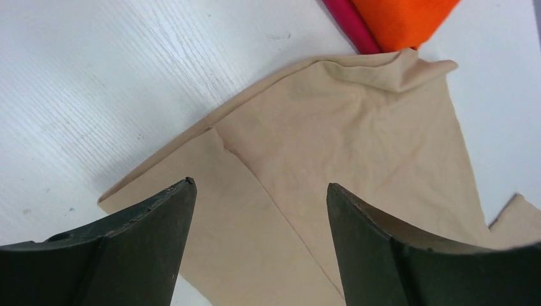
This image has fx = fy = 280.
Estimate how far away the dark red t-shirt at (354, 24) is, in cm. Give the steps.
Physical span ~ 2.0 cm
Edges: (343, 31), (362, 19)
Span in pixels = sqrt((362 - 343)**2 + (31 - 19)**2) = 22 px
Depth = focal length * physical span / span in pixels = 280 * 2.0 / 22 = 25.5 cm
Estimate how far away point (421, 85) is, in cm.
32.4
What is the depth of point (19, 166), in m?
0.213
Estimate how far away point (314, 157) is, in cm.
29.9
